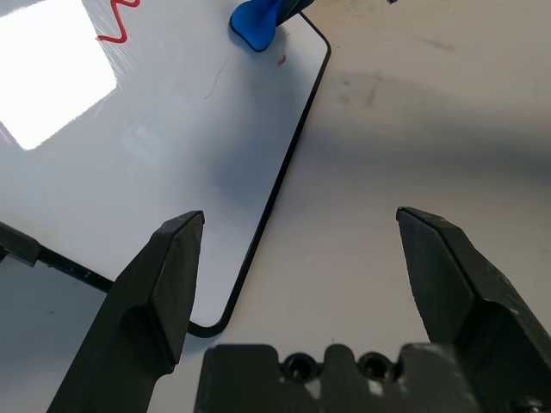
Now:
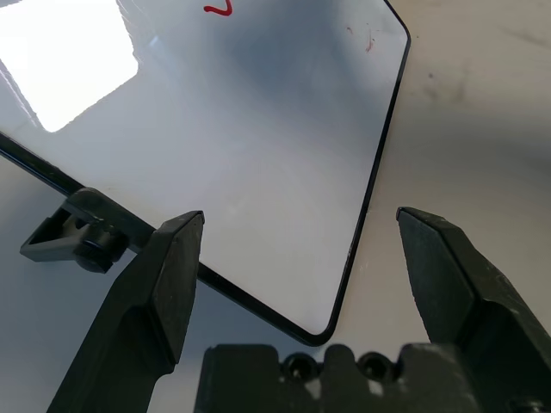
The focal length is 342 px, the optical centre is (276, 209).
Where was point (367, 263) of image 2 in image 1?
[267, 260]
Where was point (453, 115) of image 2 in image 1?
[362, 120]
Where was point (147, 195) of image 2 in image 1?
[30, 208]
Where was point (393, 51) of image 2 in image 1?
[309, 62]
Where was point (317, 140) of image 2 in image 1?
[218, 150]
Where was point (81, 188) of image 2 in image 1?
out of view
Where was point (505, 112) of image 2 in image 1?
[410, 115]
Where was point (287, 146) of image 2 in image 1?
[185, 157]
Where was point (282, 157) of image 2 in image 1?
[178, 168]
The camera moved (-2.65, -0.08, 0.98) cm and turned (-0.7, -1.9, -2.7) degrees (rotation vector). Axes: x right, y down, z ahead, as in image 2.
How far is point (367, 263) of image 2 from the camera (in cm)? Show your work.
In image 1: (267, 260)
Lens distortion: small
With the camera's turn undone = (267, 260) rotated by (0.7, 1.9, 2.7) degrees = (276, 256)
Parallax in x = 276 − 367 = -91 px
Pixels from centre = 276 − 276 = 0 px
Depth = (focal length × move right − pixels from centre × move ahead) / parallax = (342 × (-2.65) − 0 × 0.98) / (-91) = (-906.3 − 0) / (-91) = -906.3 / (-91) = 10.0 cm
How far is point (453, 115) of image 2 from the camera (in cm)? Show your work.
In image 1: (362, 120)
Lens distortion: small
With the camera's turn undone = (362, 120) rotated by (0.7, 1.9, 2.7) degrees = (379, 119)
Parallax in x = 379 − 453 = -74 px
Pixels from centre = 379 − 276 = 103 px
Depth = (focal length × move right − pixels from centre × move ahead) / parallax = (342 × (-2.65) − 103 × 0.98) / (-74) = (-906.3 − 100.94) / (-74) = -1007.24 / (-74) = 13.6 cm
